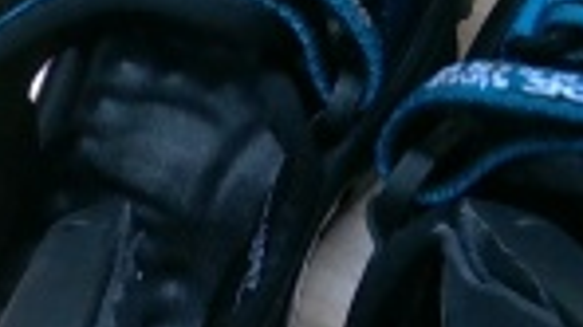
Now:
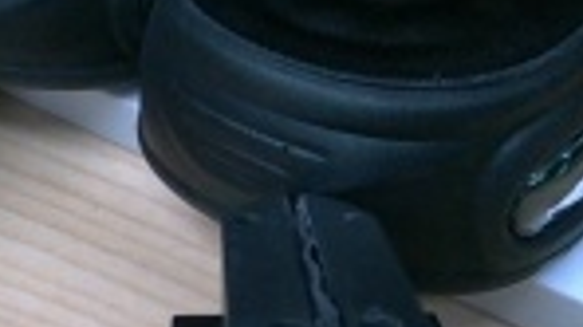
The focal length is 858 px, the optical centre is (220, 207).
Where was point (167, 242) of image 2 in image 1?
out of view
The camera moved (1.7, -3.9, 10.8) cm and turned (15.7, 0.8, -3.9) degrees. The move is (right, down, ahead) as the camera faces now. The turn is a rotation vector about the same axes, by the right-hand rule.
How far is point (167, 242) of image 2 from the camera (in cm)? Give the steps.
Match in image 1: out of view, so can't triangulate
Depth ≈ 14.7 cm
